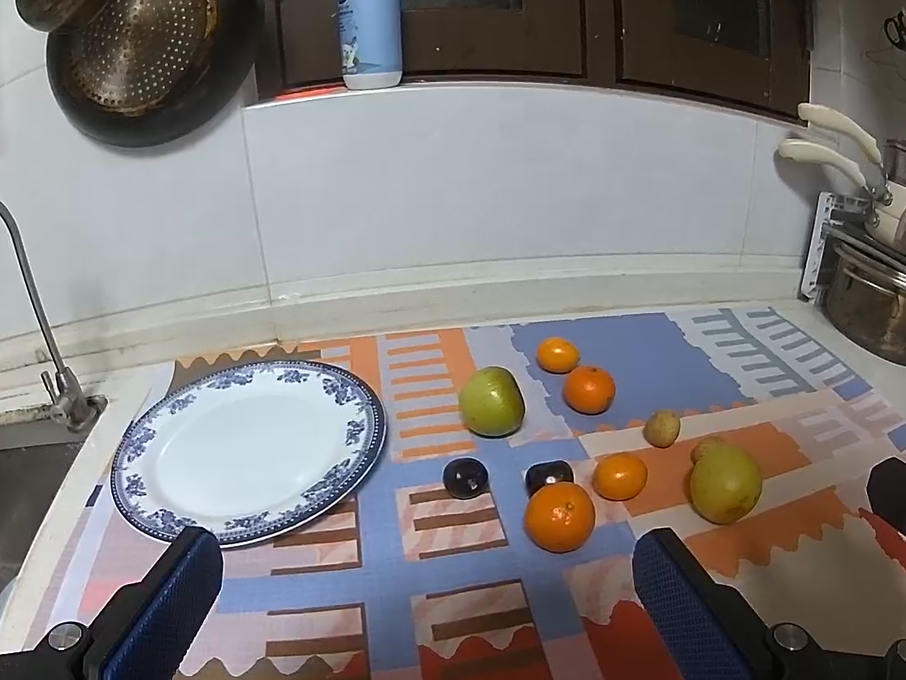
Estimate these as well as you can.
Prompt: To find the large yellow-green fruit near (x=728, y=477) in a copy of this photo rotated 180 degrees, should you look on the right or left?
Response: left

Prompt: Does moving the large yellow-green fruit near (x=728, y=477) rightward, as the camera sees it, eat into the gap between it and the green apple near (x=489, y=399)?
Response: no

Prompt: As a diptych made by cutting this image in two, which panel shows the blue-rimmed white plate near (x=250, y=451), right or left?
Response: left

